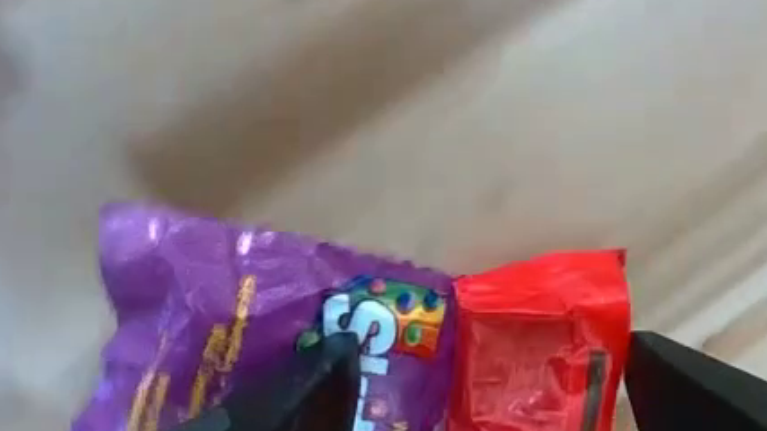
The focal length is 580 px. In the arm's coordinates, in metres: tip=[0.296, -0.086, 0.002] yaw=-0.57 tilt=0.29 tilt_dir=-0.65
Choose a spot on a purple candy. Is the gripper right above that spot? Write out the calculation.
Purple candy: pixel (220, 370)
Spot straight below the gripper: (501, 359)
Gap right in the image ≈ -0.050 m
Gap up in the image ≈ 0.004 m
Image right, in the arm's axes = (cos(yaw), sin(yaw)) = (cos(-0.57), sin(-0.57)) = (0.842, -0.540)
Image up, in the arm's axes = (-sin(yaw), cos(yaw)) = (0.540, 0.842)
Move = gap right × image right + gap up × image up = -0.050 × (0.842, -0.540) + 0.004 × (0.540, 0.842) = (-0.040, 0.030) m
Target = tip + move = (0.296, -0.086) + (-0.040, 0.030) = (0.256, -0.056) m
Length of the move = √((-0.040)² + 0.030²) = 0.050 m
Lined up (within 0.02 m)? 0.050 ≥ 0.02, so no
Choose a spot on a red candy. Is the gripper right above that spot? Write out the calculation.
Red candy: pixel (532, 415)
Spot straight below the gripper: (501, 359)
Gap right in the image ≈ 0.003 m
Gap up in the image ≈ -0.007 m
Image right, in the arm's axes = (cos(yaw), sin(yaw)) = (cos(-0.57), sin(-0.57)) = (0.842, -0.540)
Image up, in the arm's axes = (-sin(yaw), cos(yaw)) = (0.540, 0.842)
Move = gap right × image right + gap up × image up = 0.003 × (0.842, -0.540) + (-0.007) × (0.540, 0.842) = (-0.001, -0.008) m
Target = tip + move = (0.296, -0.086) + (-0.001, -0.008) = (0.295, -0.094) m
Length of the move = √((-0.001)² + (-0.008)²) = 0.008 m
Lined up (within 0.02 m)? 0.008 < 0.02, so yes
